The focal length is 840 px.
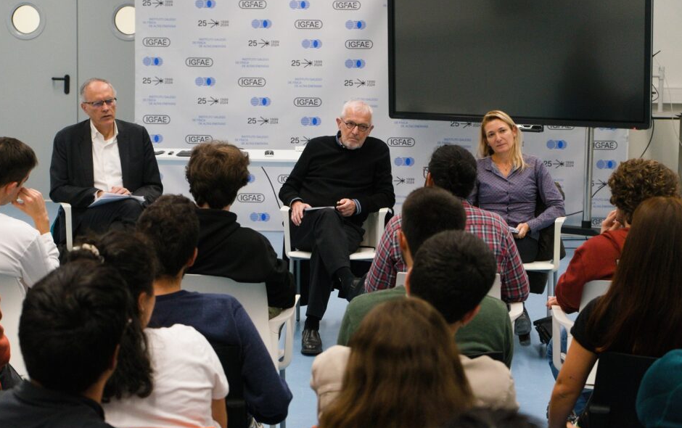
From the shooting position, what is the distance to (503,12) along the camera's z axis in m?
6.44

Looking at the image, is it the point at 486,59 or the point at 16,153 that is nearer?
the point at 16,153

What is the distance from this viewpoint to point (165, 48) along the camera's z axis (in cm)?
713

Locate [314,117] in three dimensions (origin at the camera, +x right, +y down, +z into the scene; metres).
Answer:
(-0.23, -0.82, 7.15)

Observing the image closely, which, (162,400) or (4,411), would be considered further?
(162,400)

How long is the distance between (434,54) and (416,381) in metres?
5.62

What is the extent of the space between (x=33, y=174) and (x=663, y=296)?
738 cm

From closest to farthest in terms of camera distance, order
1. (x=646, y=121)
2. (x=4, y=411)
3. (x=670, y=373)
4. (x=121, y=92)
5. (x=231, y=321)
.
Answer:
(x=4, y=411) < (x=670, y=373) < (x=231, y=321) < (x=646, y=121) < (x=121, y=92)

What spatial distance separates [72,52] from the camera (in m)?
8.18

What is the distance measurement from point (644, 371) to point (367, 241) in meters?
2.82

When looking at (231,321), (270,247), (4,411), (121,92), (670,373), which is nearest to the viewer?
(4,411)

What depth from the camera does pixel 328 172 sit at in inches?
193

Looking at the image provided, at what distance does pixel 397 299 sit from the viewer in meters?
1.32

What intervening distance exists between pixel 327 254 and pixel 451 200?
1.82 meters

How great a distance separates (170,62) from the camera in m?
7.14

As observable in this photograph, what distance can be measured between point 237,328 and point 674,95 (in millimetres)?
6188

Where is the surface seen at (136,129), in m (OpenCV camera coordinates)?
(-1.21, -0.50, 4.95)

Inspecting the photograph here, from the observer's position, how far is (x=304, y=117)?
7.16 metres

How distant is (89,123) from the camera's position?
193 inches

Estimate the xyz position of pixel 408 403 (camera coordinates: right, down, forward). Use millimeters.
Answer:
(100, 278, 1232)

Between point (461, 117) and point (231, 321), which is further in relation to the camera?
point (461, 117)

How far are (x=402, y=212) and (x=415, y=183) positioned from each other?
453cm

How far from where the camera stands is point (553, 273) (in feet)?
14.8
